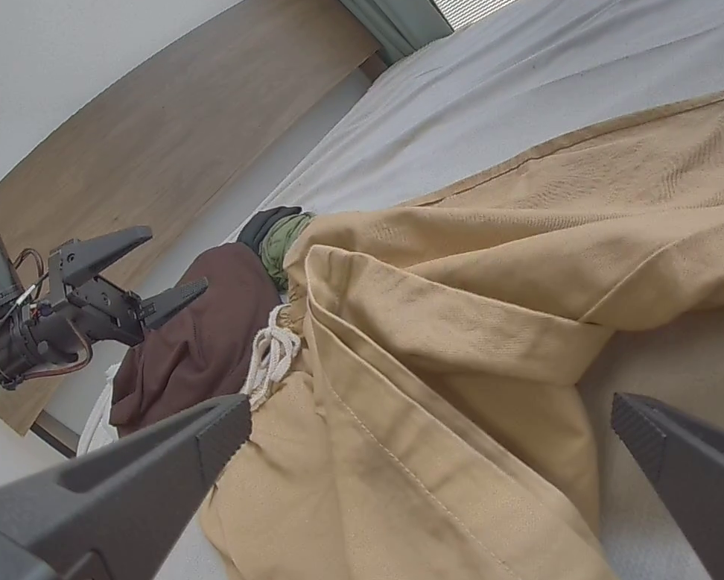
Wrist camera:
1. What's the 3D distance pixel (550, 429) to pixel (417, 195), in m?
0.311
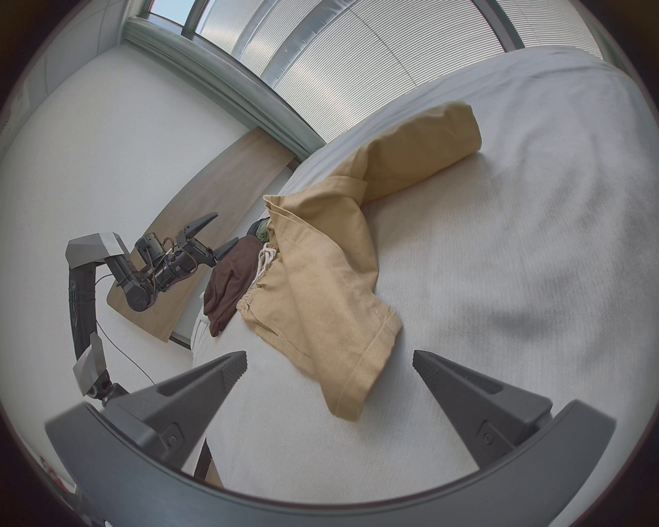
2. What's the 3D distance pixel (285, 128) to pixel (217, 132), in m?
0.497
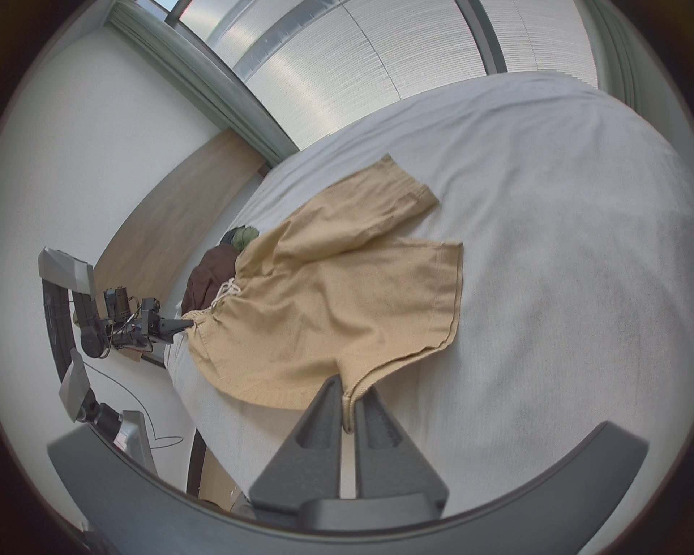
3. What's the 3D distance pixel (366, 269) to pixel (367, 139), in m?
0.529
